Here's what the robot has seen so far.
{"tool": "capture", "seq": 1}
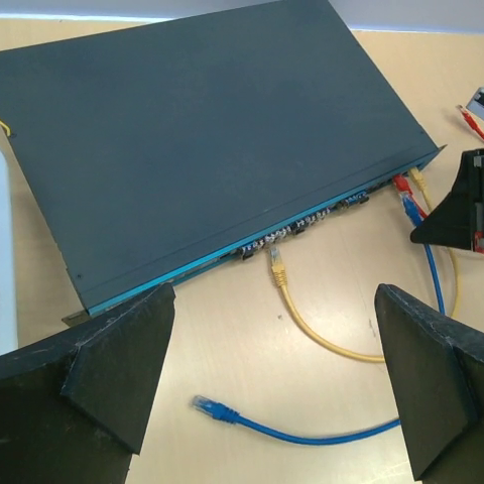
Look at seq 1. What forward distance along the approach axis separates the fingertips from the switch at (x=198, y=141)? 0.263 m
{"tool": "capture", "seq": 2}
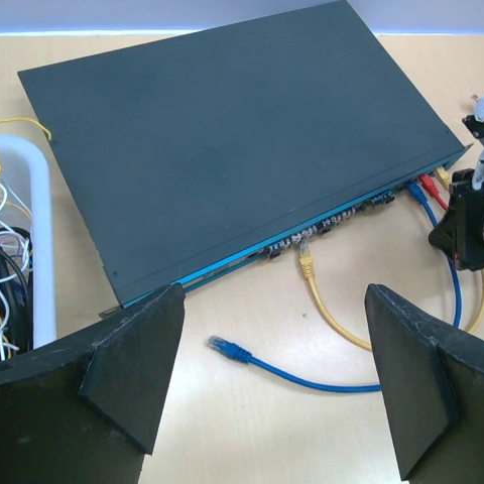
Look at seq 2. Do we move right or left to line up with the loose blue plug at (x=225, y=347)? Left
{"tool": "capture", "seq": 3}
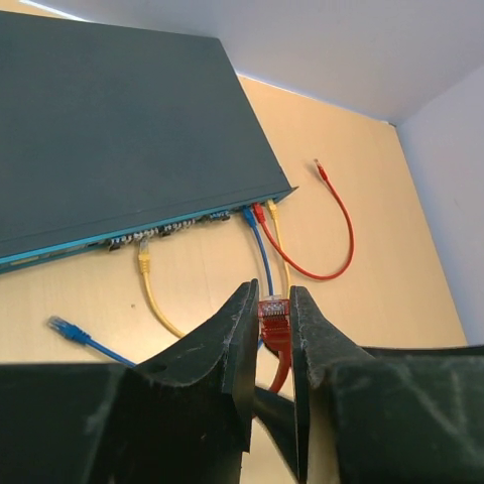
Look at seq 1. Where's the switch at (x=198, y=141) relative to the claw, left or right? Left
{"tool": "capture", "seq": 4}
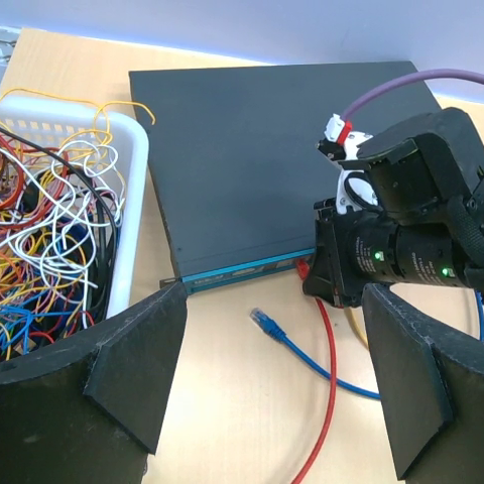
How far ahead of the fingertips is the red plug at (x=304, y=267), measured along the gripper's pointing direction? 0.182 m
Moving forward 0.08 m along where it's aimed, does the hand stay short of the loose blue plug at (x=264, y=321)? Yes
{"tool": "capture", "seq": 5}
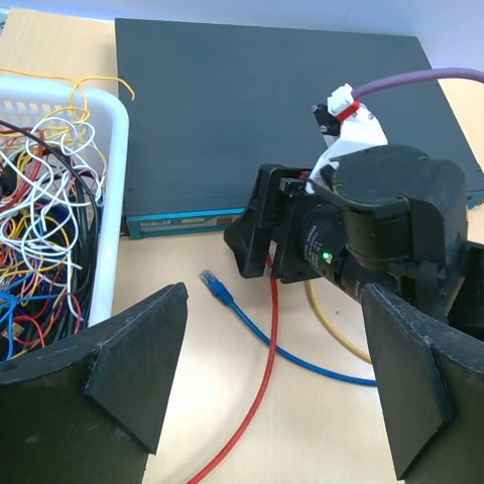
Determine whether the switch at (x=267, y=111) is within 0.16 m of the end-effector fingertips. No
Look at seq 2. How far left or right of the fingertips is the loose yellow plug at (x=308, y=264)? Right 0.025 m
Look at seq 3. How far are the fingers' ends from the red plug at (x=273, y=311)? 0.008 m
